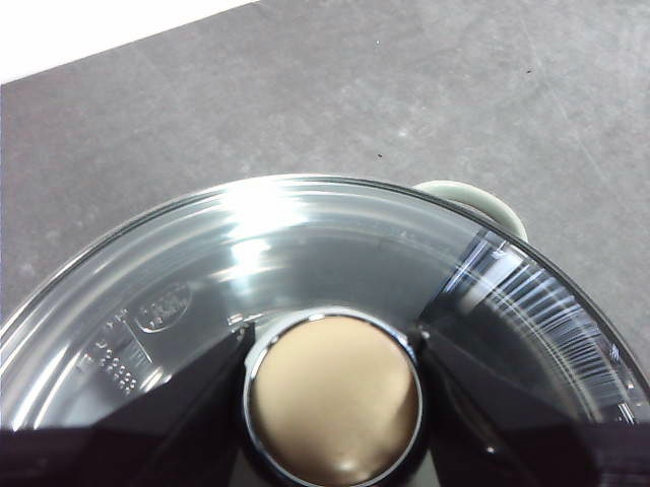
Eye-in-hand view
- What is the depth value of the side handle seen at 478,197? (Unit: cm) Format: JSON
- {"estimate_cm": 23.7}
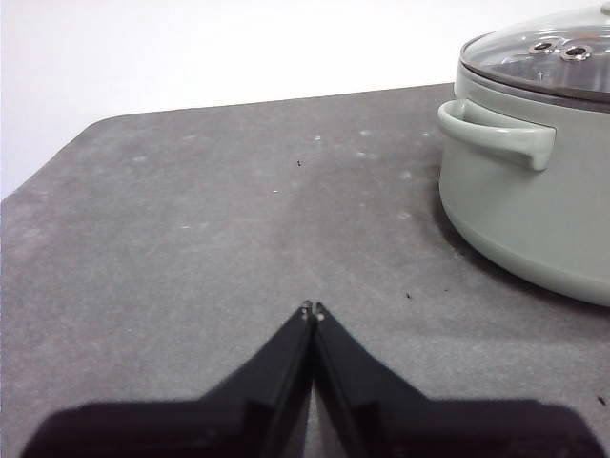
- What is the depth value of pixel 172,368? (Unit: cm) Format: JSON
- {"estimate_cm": 26.7}
